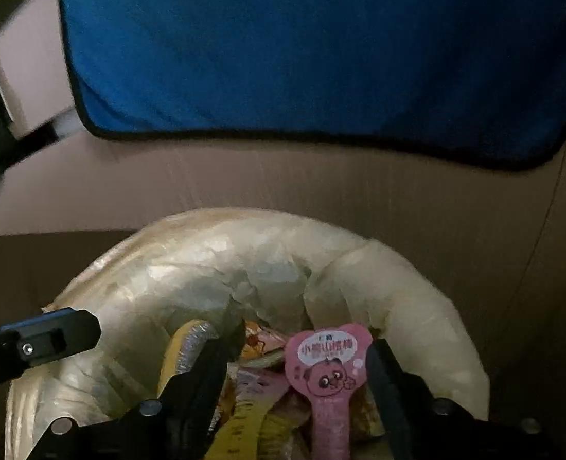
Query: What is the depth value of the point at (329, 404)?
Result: 126 mm
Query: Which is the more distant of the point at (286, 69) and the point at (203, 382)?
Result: The point at (286, 69)
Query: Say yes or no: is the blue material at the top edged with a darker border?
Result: Yes, it is.
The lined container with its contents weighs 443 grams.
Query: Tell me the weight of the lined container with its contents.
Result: 443 grams
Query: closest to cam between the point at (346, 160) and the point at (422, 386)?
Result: The point at (422, 386)
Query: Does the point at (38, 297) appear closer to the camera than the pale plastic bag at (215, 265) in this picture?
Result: No
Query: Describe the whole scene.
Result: A round container lined with a pale, crinkled plastic bag holds several items, including a pink piece with a cartoon face and some yellow and brown pieces. Dark gripper parts reach in from the bottom and left edges. Behind the container is a plain brownish surface with a dark-edged blue cloth across the top.
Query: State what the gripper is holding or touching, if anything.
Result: The gripper's fingers are on either side of a pink item with a cartoon face, but it isn't clear whether they are gripping it.
